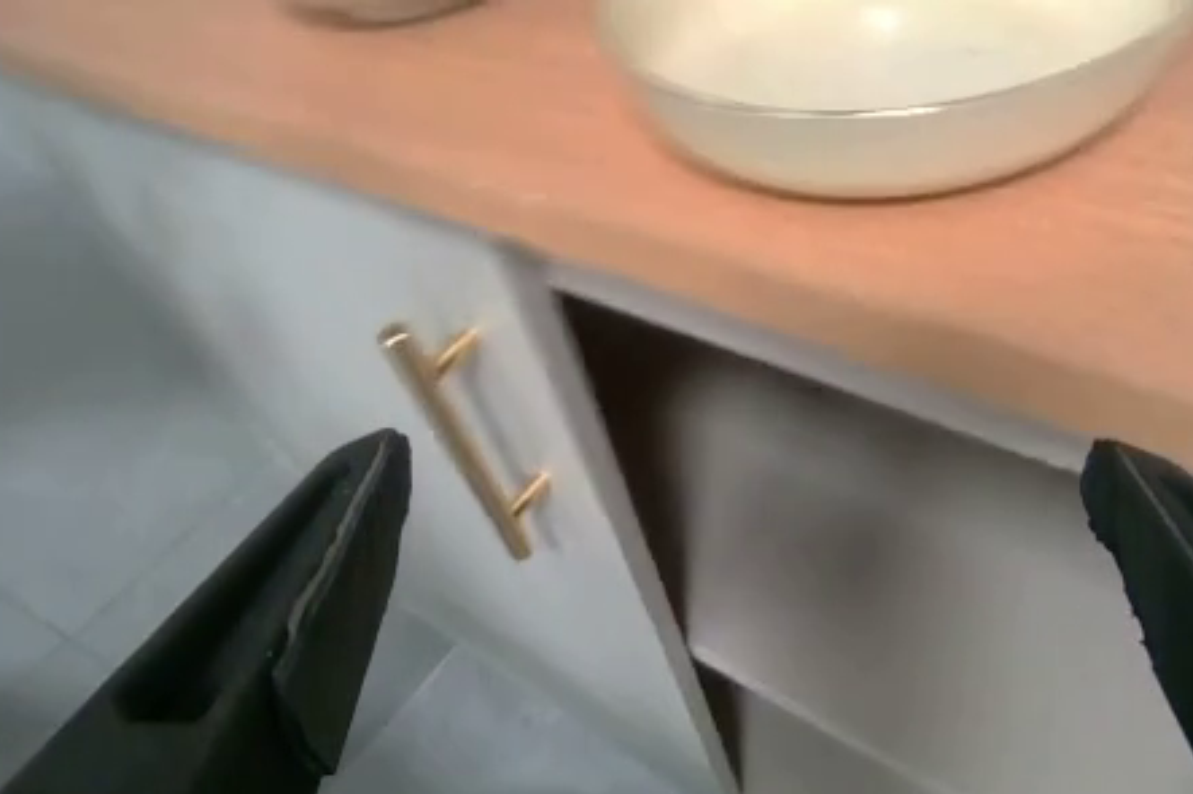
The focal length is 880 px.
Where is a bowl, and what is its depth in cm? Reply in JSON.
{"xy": [976, 98], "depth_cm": 15.0}
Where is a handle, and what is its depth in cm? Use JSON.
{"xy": [418, 367], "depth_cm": 32.4}
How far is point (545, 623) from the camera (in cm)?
63.0
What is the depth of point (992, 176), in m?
0.168
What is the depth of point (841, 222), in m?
0.170
